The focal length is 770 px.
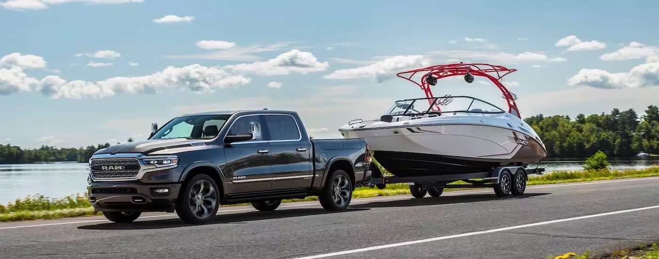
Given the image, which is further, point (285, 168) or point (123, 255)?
point (285, 168)

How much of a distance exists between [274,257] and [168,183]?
13.2 ft

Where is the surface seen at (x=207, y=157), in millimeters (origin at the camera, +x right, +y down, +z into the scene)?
(-1968, 444, 12422)

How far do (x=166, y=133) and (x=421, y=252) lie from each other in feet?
20.5

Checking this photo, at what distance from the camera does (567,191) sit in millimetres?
21094

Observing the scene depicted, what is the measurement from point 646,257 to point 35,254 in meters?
6.76

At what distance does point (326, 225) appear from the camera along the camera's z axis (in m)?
11.7

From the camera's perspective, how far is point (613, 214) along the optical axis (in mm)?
13617

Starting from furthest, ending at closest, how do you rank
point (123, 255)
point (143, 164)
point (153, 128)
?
point (153, 128) > point (143, 164) > point (123, 255)

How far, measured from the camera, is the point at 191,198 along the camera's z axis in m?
12.3

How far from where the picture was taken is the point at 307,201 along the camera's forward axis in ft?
62.7

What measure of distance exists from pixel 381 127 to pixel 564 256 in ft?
36.3

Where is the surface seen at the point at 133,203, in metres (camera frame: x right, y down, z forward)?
(-3.02, 1.14, 11.91)

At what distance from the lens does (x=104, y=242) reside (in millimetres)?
9633

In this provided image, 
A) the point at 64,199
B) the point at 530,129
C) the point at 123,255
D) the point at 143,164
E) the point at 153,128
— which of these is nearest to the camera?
the point at 123,255

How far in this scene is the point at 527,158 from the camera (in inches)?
852

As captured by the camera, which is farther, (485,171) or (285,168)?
(485,171)

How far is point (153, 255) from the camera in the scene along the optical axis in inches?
336

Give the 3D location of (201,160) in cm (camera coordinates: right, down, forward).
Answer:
(-204, 49, 1232)

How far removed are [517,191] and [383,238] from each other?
11156mm

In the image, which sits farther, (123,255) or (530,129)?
(530,129)

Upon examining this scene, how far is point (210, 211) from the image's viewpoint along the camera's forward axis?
12492 mm

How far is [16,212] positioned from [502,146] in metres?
12.0
